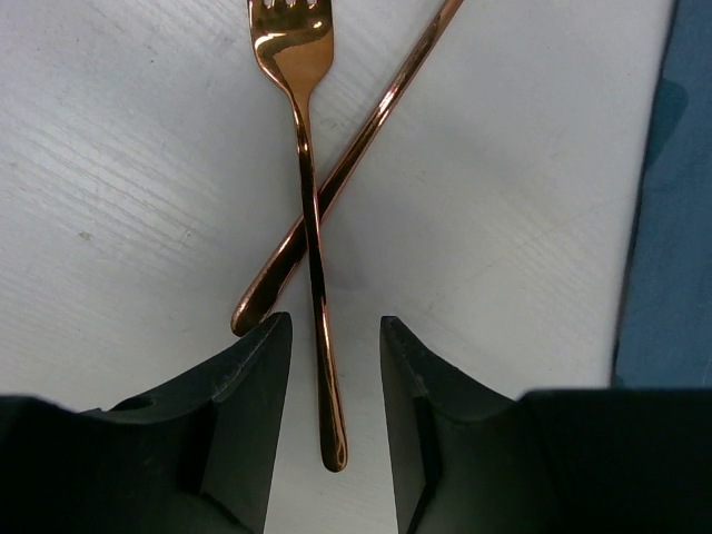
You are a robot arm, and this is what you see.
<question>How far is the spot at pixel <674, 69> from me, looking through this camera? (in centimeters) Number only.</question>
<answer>15</answer>
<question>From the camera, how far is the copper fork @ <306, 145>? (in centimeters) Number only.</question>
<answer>14</answer>
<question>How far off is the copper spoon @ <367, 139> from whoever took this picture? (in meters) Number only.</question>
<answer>0.14</answer>
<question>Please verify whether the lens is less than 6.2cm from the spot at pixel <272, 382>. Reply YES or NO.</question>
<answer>NO.</answer>
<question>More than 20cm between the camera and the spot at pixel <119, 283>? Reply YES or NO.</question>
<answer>NO.</answer>
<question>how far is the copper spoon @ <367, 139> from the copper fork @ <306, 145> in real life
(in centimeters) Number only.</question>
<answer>2</answer>
